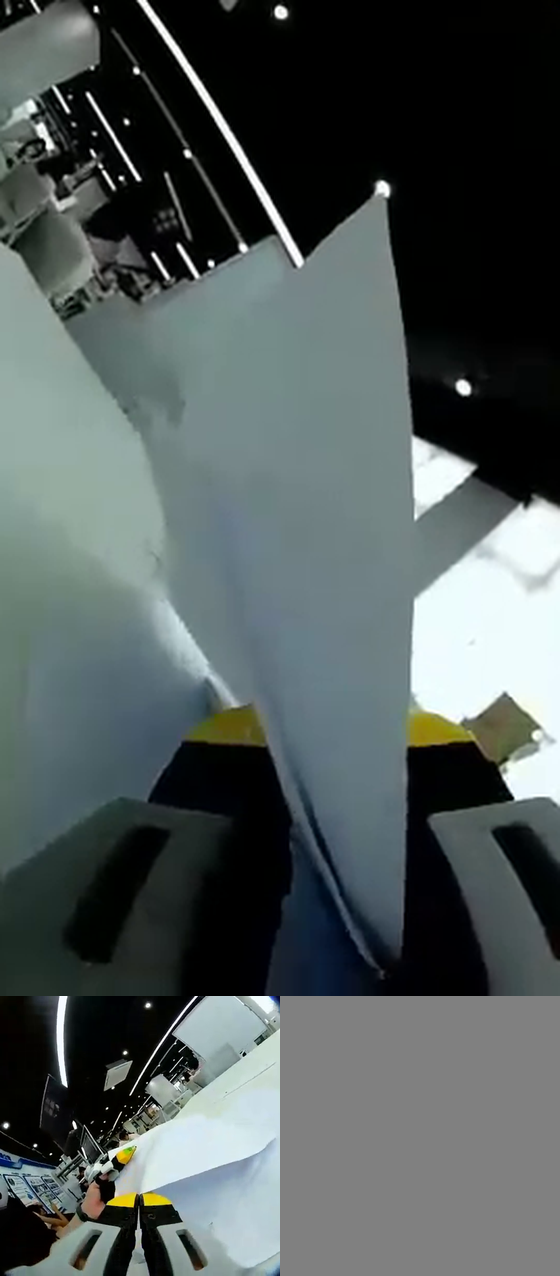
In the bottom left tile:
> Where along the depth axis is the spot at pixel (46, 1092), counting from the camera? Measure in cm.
67.9 cm.
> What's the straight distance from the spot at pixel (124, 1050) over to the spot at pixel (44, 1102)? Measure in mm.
Close to 2865 mm.
